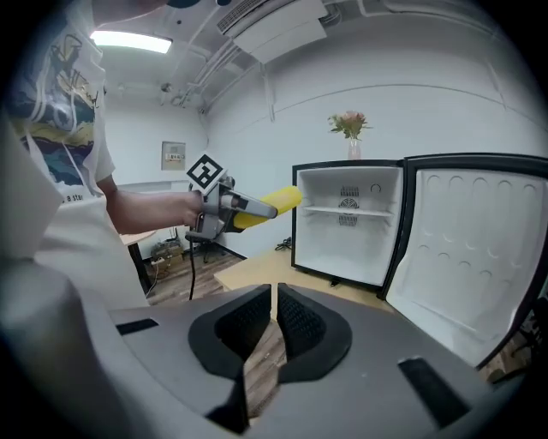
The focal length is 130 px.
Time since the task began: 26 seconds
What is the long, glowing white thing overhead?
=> It is a ceiling light.
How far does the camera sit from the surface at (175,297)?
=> 1.16 metres.
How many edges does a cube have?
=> A cube has 12 edges.
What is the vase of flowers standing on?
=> The vase of flowers is standing on top of the small fridge.
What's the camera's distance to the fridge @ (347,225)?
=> 0.61 metres.
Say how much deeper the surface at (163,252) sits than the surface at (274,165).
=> 0.34 metres.
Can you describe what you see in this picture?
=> A person in a printed white T-shirt uses a hand-held gripper to hold a yellow object near an open, empty mini fridge with a vase of flowers on top, in a white-walled room.
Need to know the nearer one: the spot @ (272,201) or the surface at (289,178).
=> The spot @ (272,201).
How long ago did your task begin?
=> The task began 26 seconds ago.
